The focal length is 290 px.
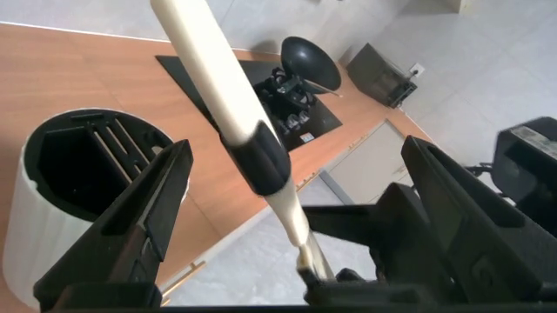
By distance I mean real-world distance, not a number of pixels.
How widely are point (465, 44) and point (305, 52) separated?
3.740 ft

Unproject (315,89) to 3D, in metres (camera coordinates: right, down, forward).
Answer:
(0.139, -0.260, 1.029)

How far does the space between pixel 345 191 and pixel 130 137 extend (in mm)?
1848

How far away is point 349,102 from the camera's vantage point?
1.452m

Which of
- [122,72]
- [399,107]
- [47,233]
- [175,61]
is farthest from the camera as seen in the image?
[399,107]

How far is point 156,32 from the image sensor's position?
31.43 inches

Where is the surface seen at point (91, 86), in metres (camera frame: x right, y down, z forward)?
(-0.370, -0.148, 0.560)

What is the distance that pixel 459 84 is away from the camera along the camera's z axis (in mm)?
1704

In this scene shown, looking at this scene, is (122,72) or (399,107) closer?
(122,72)

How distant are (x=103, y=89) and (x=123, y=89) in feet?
0.148

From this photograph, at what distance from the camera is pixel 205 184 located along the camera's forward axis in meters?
0.583

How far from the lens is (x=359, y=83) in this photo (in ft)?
5.624

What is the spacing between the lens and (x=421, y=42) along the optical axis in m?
1.770

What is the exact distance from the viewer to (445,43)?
1.704 metres

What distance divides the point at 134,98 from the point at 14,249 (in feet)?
1.421

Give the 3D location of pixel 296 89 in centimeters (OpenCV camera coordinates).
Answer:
(6.3, -23.6, 93.3)

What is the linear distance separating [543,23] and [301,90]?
149.4cm

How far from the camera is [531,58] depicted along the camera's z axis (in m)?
1.509

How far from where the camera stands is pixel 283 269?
5.487ft

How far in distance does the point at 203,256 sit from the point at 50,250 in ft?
0.920

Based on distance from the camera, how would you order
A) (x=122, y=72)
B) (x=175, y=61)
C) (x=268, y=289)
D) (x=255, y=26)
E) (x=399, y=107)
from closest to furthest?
(x=122, y=72) < (x=175, y=61) < (x=255, y=26) < (x=268, y=289) < (x=399, y=107)

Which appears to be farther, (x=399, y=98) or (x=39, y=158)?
(x=399, y=98)

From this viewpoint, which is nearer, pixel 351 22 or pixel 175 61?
pixel 175 61
